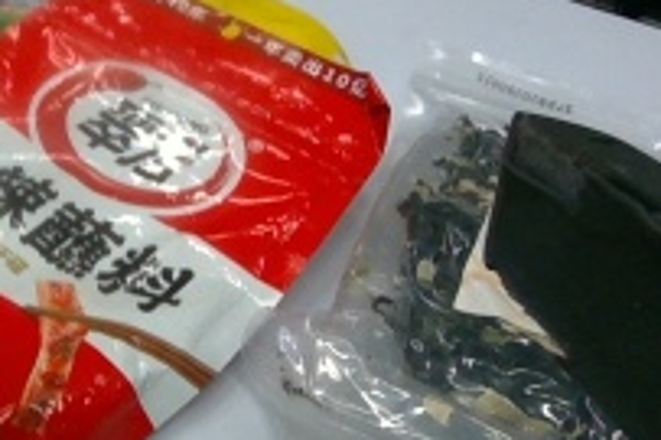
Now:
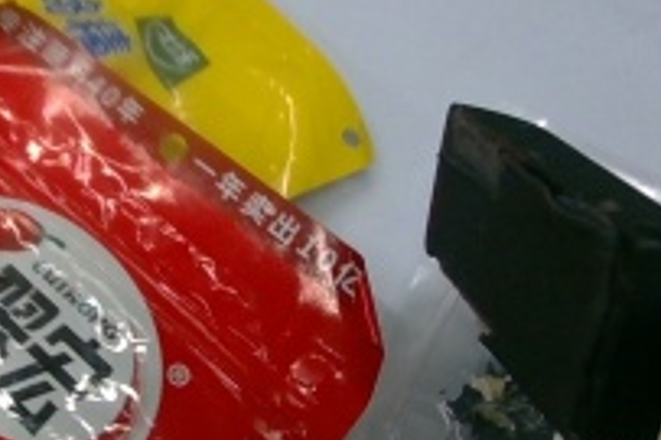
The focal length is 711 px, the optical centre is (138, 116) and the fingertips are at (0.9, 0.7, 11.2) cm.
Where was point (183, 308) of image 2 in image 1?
[253, 113]
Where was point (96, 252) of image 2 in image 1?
[185, 89]
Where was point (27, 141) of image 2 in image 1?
[129, 33]
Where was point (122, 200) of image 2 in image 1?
[200, 60]
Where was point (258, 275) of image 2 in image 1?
[301, 92]
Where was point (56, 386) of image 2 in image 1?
[170, 159]
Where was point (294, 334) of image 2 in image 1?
[333, 122]
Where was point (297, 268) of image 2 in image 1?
[325, 86]
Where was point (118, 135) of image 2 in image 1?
[192, 26]
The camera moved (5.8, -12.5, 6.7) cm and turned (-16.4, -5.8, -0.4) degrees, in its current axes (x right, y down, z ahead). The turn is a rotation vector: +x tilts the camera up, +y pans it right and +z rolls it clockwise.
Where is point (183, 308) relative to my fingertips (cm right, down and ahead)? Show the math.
Same point in image 1: (253, 113)
Lens distortion: small
Without the rotation = (253, 113) rotated by (16.4, 5.8, 0.4) degrees = (336, -98)
Disparity in y = -98 - 308 = -406 px
Pixels from centre = -98 - 116 = -214 px
Depth = (focal length × move down - pixels from centre × move ahead) / disparity = (711 × (-12.5) - (-214) × 6.7) / (-406) = (-8887.5 - (-1433.8)) / (-406) = -7453.7 / (-406) = 18.4 cm
Right of the camera = (x - centre x) × depth / focal length = (183 - 138) × 18.4 / 711 = 1.2 cm
Down from the camera = (y - centre y) × depth / focal length = (308 - 116) × 18.4 / 711 = 5.0 cm
From the fingertips = (right, down, depth) - fingertips = (1.2, 5.0, 18.4) - (0.9, 0.7, 11.2) = (0.3, 4.3, 7.2) cm
Between the fingers? no
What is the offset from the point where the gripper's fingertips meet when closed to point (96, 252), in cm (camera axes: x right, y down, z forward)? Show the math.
Same point in image 1: (185, 89)
Lens distortion: small
Without the rotation = (185, 89) rotated by (16.4, 5.8, 0.4) degrees = (264, -124)
Disparity in y = -124 - 252 = -376 px
Pixels from centre = -124 - 116 = -240 px
Depth = (focal length × move down - pixels from centre × move ahead) / disparity = (711 × (-12.5) - (-240) × 6.7) / (-376) = (-8887.5 - (-1608)) / (-376) = -7279.5 / (-376) = 19.4 cm
Right of the camera = (x - centre x) × depth / focal length = (96 - 138) × 19.4 / 711 = -1.1 cm
Down from the camera = (y - centre y) × depth / focal length = (252 - 116) × 19.4 / 711 = 3.7 cm
From the fingertips = (right, down, depth) - fingertips = (-1.1, 3.7, 19.4) - (0.9, 0.7, 11.2) = (-2.0, 3.0, 8.2) cm
Between the fingers? no
